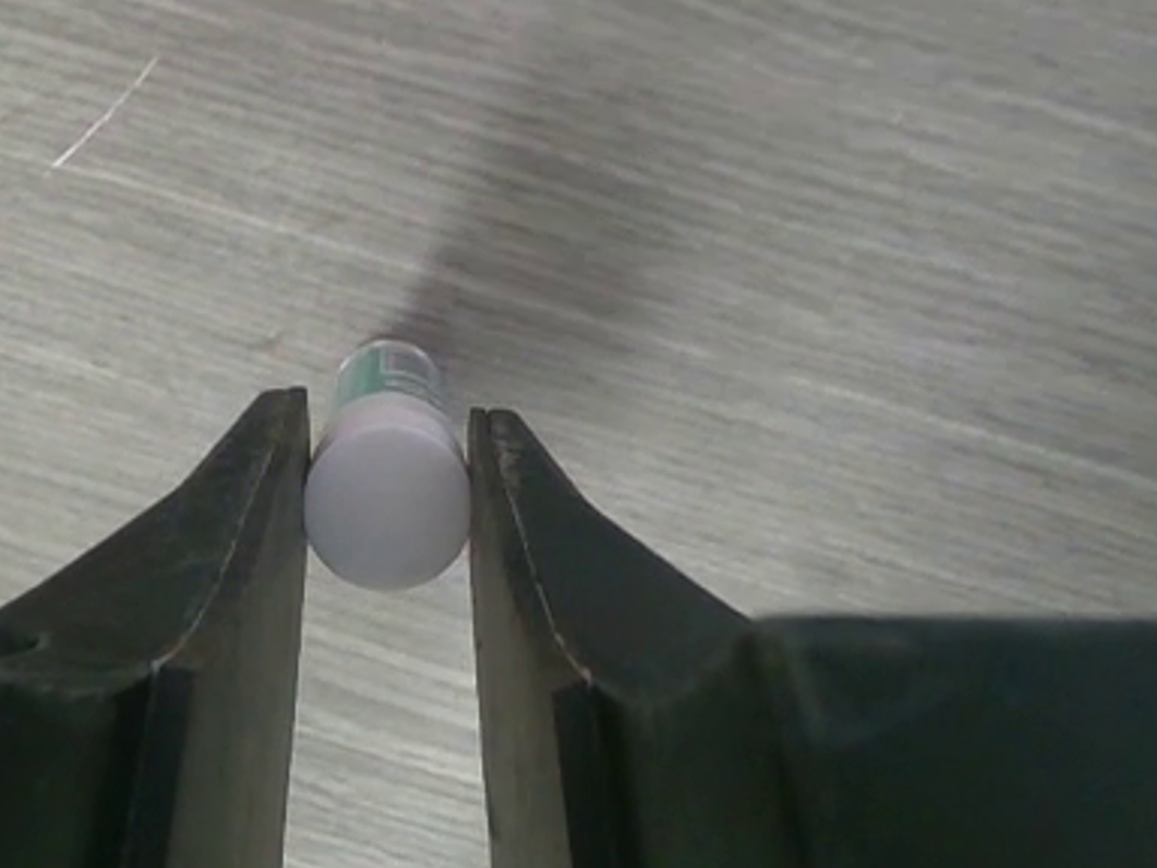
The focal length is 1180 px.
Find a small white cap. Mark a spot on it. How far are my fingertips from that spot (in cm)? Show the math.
Where the fingertips would meet: at (386, 440), depth ≈ 14.9 cm
Small white cap: at (387, 495), depth ≈ 13.8 cm
Ahead = object depth - fingertip depth = 13.8 - 14.9 = -1.1 cm
Right of the fingertips ≈ 0.0 cm
Down from the fingertips ≈ 0.5 cm
Straight-line distance = √(ahead² + right² + down²) = √((-1.1)² + 0.0² + 0.5²) = 1.2 cm
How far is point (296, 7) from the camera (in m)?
0.206
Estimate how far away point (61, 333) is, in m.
0.217
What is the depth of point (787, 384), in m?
0.209
